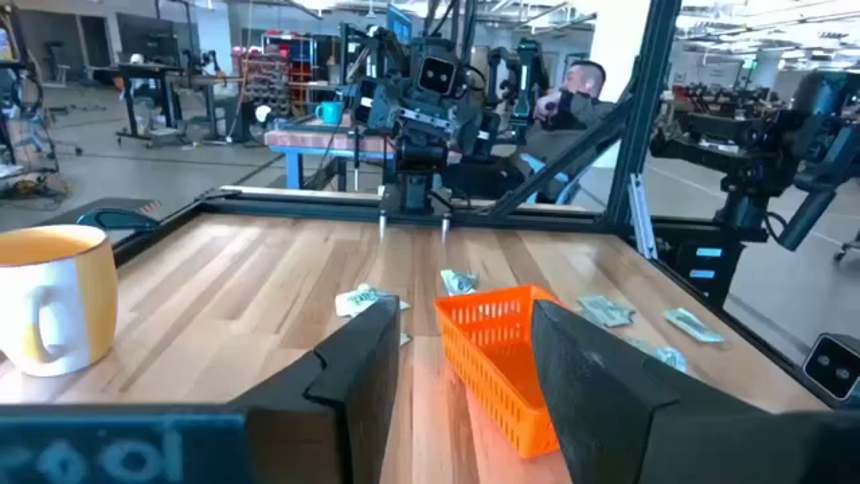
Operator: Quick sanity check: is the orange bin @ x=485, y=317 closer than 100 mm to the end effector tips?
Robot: No.
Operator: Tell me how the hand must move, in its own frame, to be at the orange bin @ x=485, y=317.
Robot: Right: 40 mm, down: 153 mm, forward: 275 mm.
